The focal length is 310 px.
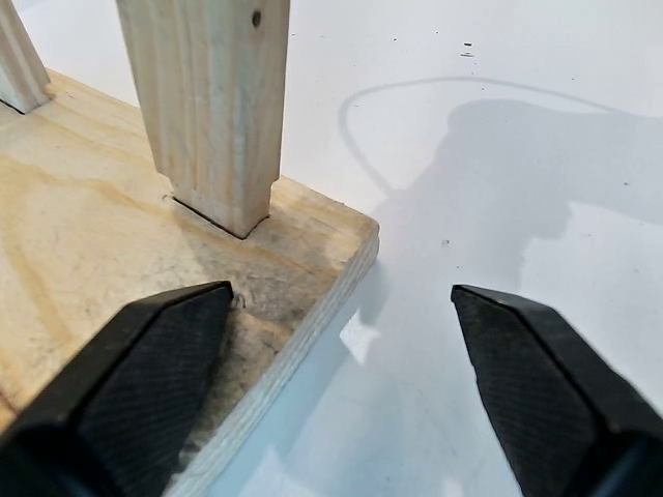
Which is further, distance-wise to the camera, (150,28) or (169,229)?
(169,229)

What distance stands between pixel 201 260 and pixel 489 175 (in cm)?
15.2

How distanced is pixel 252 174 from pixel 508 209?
5.01 inches

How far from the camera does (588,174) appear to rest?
170 millimetres

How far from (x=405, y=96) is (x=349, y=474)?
0.213 m

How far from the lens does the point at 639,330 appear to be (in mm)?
125

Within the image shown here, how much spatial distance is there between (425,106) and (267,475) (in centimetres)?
21.4

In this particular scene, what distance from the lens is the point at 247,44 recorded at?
0.077 meters

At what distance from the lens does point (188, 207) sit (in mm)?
121

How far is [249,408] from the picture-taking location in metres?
0.093

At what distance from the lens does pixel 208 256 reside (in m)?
0.111

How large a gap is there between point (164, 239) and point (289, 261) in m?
0.046

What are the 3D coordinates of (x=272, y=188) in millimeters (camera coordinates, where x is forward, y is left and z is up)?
(130, 27, 34)

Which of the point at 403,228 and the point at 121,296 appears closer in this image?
the point at 121,296

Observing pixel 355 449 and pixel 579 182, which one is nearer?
pixel 355 449

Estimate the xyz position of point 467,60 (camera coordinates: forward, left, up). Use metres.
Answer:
(0.229, -0.095, 0.153)

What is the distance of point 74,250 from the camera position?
0.110m

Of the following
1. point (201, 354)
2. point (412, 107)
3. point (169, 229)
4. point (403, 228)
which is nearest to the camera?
point (201, 354)

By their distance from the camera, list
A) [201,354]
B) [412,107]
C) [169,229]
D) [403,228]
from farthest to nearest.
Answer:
[412,107], [403,228], [169,229], [201,354]

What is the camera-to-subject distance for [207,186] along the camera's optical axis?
106 millimetres

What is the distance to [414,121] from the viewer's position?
195mm

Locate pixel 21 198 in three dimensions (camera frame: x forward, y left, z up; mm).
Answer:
(120, 122, 28)

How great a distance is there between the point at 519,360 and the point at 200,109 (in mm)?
105
